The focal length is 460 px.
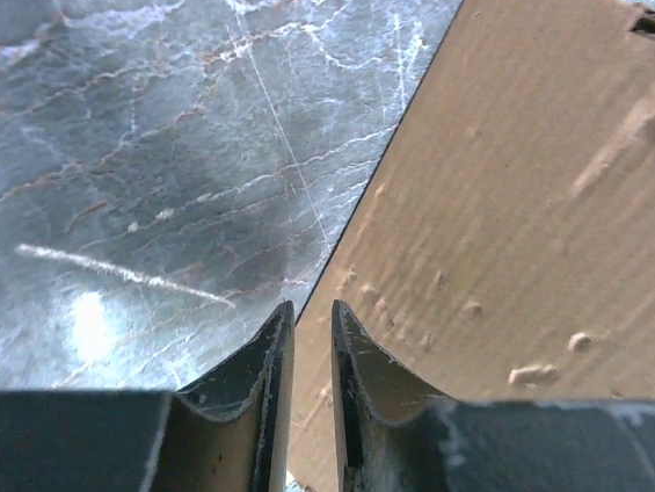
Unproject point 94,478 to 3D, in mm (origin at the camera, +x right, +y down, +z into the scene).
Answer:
(-16, 16, 29)

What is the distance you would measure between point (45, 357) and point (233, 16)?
0.276 feet

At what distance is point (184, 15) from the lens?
74 millimetres

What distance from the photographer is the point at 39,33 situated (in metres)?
0.06

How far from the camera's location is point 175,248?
0.11 metres

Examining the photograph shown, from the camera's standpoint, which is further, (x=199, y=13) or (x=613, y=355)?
(x=613, y=355)

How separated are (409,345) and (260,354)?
6.5 centimetres

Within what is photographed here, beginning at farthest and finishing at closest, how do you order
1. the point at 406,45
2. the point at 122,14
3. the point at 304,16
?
1. the point at 406,45
2. the point at 304,16
3. the point at 122,14

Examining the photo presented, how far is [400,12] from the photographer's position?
0.353 ft

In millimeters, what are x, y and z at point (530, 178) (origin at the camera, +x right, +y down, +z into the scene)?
(51, -17, 115)

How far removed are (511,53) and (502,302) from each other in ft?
0.21

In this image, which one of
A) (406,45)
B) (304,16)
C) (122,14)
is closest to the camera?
(122,14)

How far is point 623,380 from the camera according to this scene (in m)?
0.11

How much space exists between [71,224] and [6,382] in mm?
43

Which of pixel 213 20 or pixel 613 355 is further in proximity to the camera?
pixel 613 355

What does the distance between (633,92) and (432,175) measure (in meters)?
0.05

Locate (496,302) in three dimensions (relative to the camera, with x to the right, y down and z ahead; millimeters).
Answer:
(47, 16, 126)

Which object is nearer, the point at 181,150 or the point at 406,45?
the point at 181,150

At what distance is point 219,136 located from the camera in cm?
9.5

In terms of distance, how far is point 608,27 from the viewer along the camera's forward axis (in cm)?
10.0

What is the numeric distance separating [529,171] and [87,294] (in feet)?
0.36

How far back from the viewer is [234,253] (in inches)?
4.90

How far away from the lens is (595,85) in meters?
0.10
